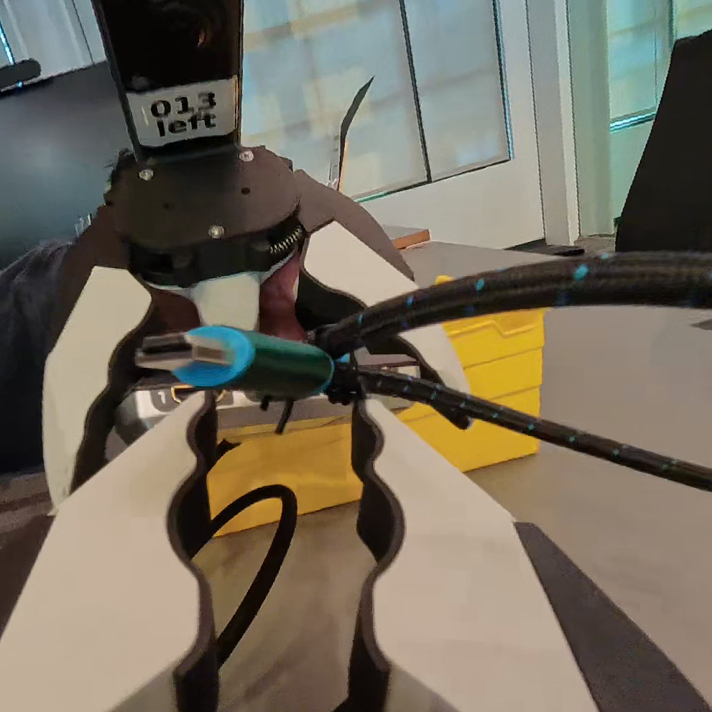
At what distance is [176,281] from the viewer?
0.221m

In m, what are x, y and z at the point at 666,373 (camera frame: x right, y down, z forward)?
(0.245, 0.024, 0.509)

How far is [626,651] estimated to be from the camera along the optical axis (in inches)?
2.83

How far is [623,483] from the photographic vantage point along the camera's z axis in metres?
0.356

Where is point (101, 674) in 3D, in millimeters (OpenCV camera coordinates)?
(-30, 38, 60)

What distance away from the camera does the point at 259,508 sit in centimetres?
37.8

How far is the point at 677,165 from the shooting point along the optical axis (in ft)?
4.161

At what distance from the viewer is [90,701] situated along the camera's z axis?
0.184 ft

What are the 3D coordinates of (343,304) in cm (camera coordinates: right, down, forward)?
(-0.7, -1.5, 21.6)

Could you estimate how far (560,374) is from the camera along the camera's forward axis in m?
0.555

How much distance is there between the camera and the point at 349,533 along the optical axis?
1.173ft

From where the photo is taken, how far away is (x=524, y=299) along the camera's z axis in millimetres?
94
